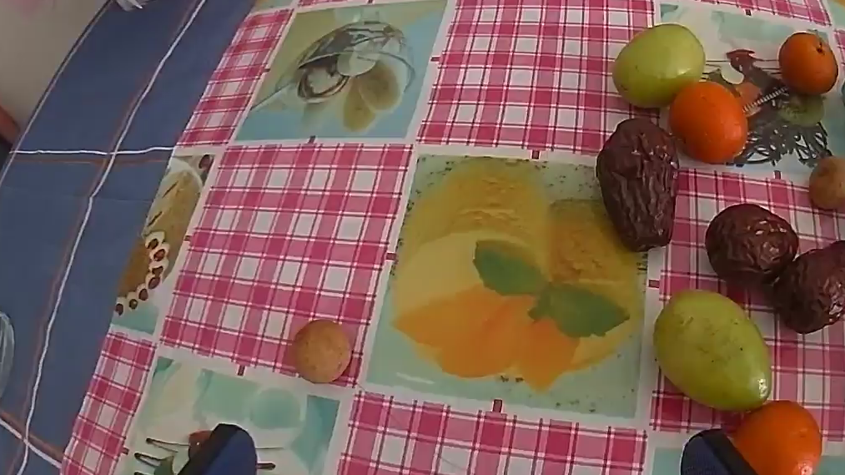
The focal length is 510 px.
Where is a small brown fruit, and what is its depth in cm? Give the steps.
Pixel: (323, 348)
Endpoints: (307, 378), (335, 322)
Size in the image = sqrt((335 - 307)^2 + (378 - 322)^2) = 63 px
True size: about 2.7 cm
Distance from the camera = focal length * true size / size in the image = 510 * 2.7 / 63 = 21.9 cm
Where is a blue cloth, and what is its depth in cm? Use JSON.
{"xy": [72, 194], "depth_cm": 30.9}
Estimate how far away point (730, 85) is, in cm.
24.3
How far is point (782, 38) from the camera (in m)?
0.24
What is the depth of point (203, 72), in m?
0.32
